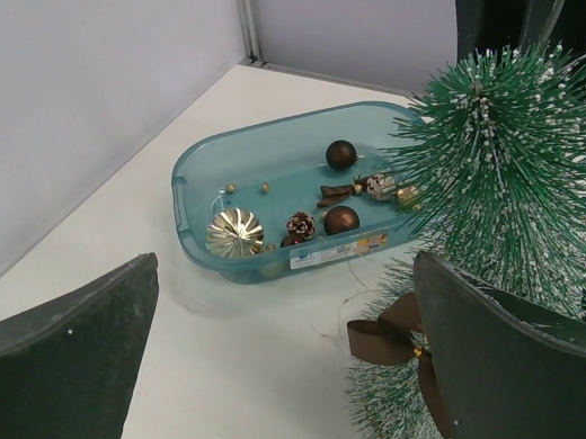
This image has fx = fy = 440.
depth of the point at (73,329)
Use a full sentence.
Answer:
From the look of it, the point at (73,329) is 9.2 centimetres from the camera.
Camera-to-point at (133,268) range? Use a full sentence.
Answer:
Relative to the camera, the point at (133,268) sits at a depth of 12.8 centimetres.
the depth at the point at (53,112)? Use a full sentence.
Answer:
From the viewpoint of this photo, the point at (53,112) is 62.3 centimetres away.
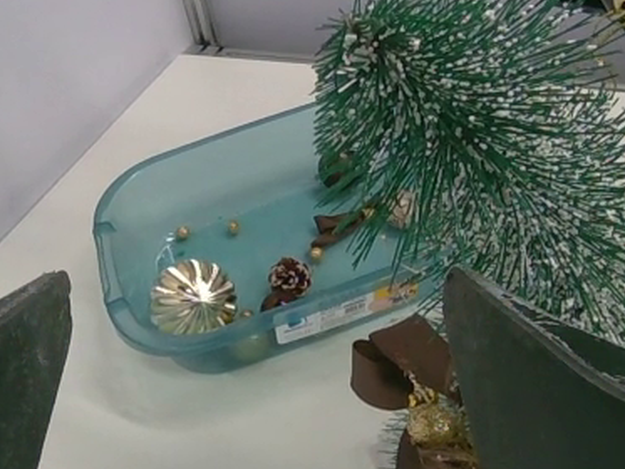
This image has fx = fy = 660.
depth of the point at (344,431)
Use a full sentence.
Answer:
From the look of it, the point at (344,431) is 51.6 centimetres from the camera.
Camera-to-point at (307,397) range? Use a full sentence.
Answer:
Relative to the camera, the point at (307,397) sits at a depth of 54.0 centimetres.
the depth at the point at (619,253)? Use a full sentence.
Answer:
From the viewpoint of this photo, the point at (619,253) is 17.3 centimetres away.
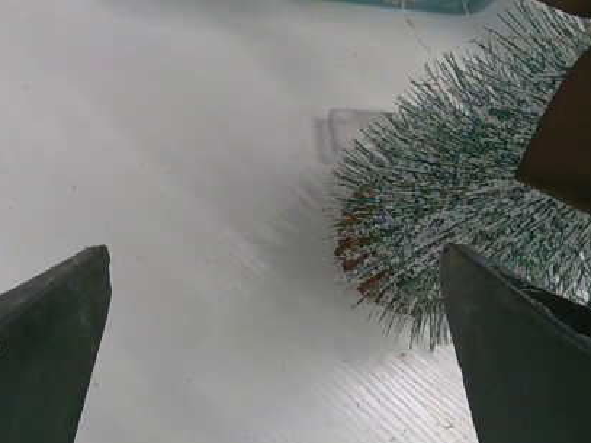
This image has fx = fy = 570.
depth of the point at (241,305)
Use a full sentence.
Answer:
From the look of it, the point at (241,305) is 33.7 centimetres from the camera.
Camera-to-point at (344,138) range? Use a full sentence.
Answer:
Relative to the camera, the point at (344,138) sits at a depth of 39.8 centimetres.
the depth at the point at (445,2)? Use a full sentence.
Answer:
From the viewpoint of this photo, the point at (445,2) is 44.4 centimetres away.
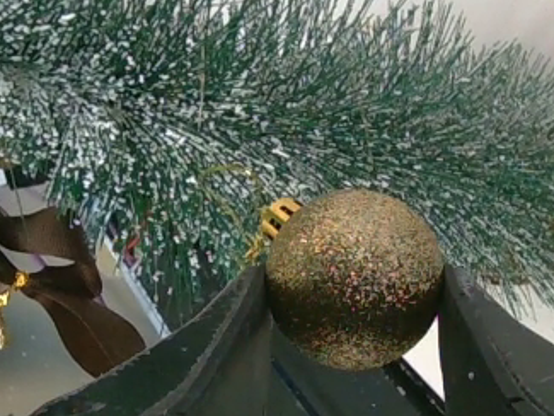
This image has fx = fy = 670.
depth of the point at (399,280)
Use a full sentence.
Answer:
From the look of it, the point at (399,280) is 12.8 centimetres from the camera.
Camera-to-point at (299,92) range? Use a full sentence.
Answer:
Relative to the camera, the point at (299,92) sits at a depth of 21.5 centimetres.
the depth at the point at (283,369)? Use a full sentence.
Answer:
From the viewpoint of this photo, the point at (283,369) is 47.1 centimetres away.
